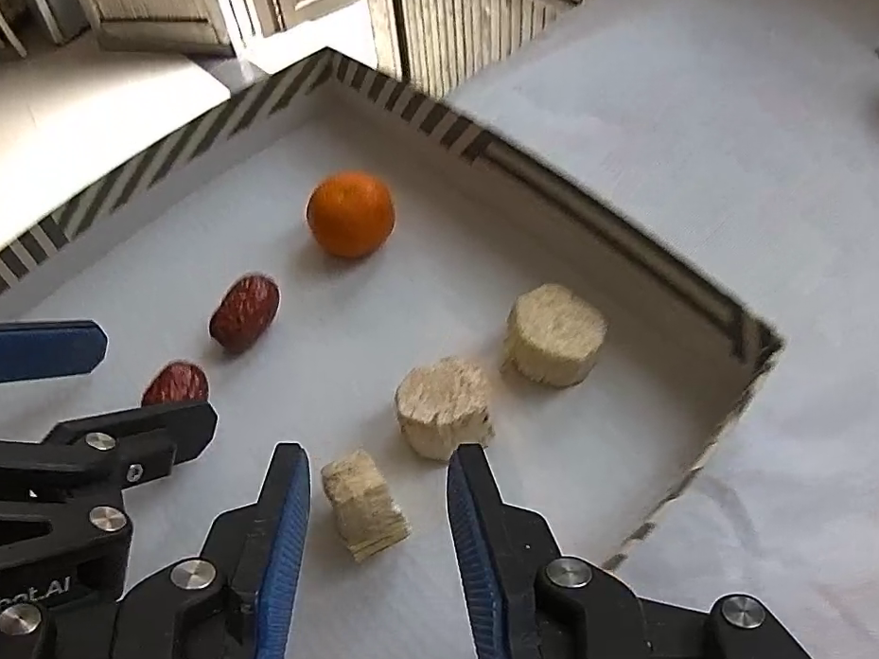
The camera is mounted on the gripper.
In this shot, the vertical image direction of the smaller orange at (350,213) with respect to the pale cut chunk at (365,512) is up.
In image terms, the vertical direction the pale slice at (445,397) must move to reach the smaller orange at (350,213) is up.
